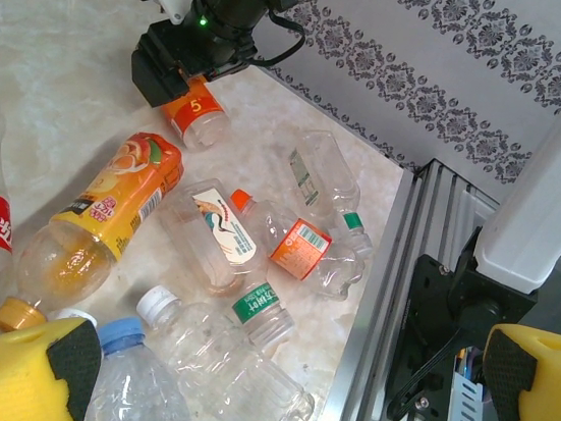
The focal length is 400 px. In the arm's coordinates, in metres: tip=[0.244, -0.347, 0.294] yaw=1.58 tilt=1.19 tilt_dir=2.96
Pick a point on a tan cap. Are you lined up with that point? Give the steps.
Tan cap: pixel (15, 314)
Spot straight below the gripper: below the picture
Error right in the picture ≈ -0.101 m
Error up in the picture ≈ 0.076 m
Picture right, in the arm's axes = (cos(yaw), sin(yaw)) = (cos(1.58), sin(1.58)) = (-0.009, 1.000)
Picture up, in the arm's axes = (-sin(yaw), cos(yaw)) = (-1.000, -0.009)
Move = error right × picture right + error up × picture up = -0.101 × (-0.009, 1.000) + 0.076 × (-1.000, -0.009) = (-0.075, -0.102) m
New position = tip + move = (0.244, -0.347) + (-0.075, -0.102) = (0.169, -0.449) m
Length of the move = √((-0.075)² + (-0.102)²) = 0.127 m
Lined up (within 0.02 m)? 0.127 ≥ 0.02, so no
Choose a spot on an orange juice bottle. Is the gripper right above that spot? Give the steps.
Orange juice bottle: pixel (67, 260)
Spot straight below the gripper: below the picture
Error right in the picture ≈ -0.083 m
Error up in the picture ≈ 0.121 m
Picture right, in the arm's axes = (cos(yaw), sin(yaw)) = (cos(1.58), sin(1.58)) = (-0.009, 1.000)
Picture up, in the arm's axes = (-sin(yaw), cos(yaw)) = (-1.000, -0.009)
Move = error right × picture right + error up × picture up = -0.083 × (-0.009, 1.000) + 0.121 × (-1.000, -0.009) = (-0.120, -0.084) m
New position = tip + move = (0.244, -0.347) + (-0.120, -0.084) = (0.124, -0.431) m
Length of the move = √((-0.120)² + (-0.084)²) = 0.146 m
Lined up (within 0.02 m)? 0.146 ≥ 0.02, so no
